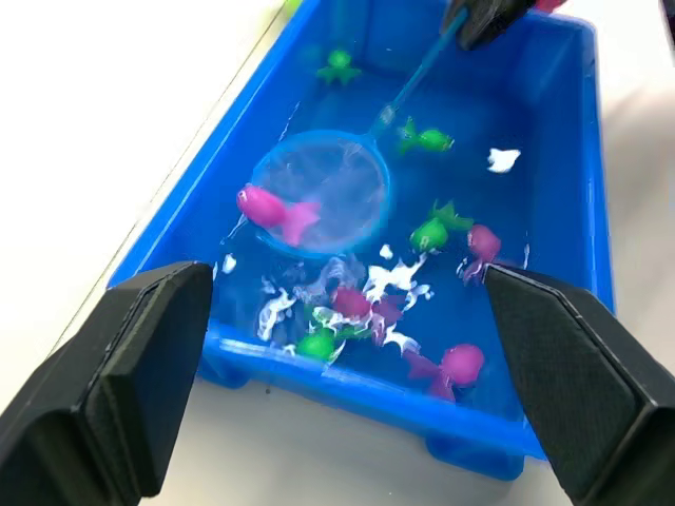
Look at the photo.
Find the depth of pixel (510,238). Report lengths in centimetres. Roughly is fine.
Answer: 25 cm.
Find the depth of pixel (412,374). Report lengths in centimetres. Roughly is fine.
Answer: 21 cm.
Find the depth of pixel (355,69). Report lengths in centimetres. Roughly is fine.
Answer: 33 cm.
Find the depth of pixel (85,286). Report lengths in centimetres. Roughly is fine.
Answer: 25 cm.
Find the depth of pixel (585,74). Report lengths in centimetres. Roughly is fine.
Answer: 24 cm.
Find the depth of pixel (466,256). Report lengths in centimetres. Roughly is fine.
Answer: 24 cm.
